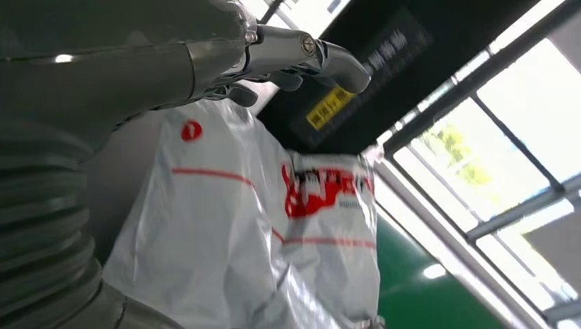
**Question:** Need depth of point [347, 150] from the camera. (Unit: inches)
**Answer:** Maybe 15.1 in.

